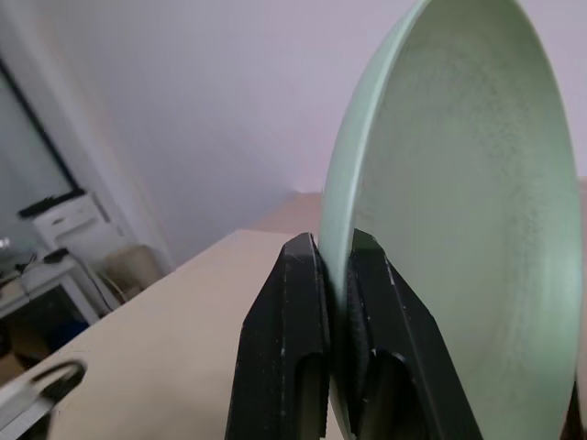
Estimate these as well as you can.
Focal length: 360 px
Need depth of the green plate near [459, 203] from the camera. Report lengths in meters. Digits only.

0.147

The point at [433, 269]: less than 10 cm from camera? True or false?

false

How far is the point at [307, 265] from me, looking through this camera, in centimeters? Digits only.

7.1

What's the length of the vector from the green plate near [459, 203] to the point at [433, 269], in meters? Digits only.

0.032

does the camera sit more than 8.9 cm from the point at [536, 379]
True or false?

true

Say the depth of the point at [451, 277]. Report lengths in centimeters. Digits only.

14.7

